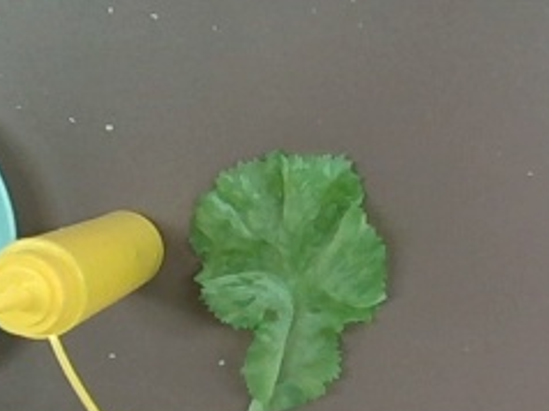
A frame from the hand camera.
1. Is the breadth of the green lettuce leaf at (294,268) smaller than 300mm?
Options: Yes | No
Yes
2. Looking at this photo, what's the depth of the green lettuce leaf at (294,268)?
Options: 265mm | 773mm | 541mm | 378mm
541mm
